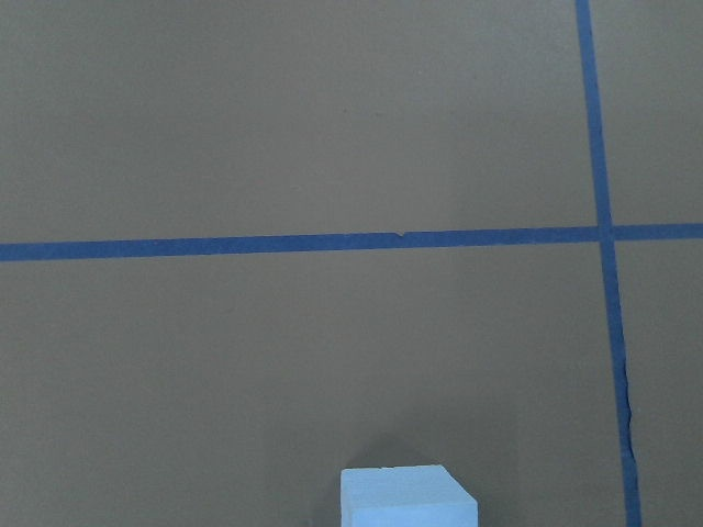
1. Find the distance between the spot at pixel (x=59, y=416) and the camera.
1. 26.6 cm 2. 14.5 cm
1.
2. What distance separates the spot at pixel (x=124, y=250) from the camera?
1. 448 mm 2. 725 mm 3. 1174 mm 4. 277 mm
4.
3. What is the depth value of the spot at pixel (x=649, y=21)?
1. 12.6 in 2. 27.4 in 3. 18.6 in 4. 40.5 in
1.
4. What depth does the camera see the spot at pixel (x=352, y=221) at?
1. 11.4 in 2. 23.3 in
1.
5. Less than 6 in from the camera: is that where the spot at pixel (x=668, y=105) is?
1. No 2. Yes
1.
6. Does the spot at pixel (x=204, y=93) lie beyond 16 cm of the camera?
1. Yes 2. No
1.
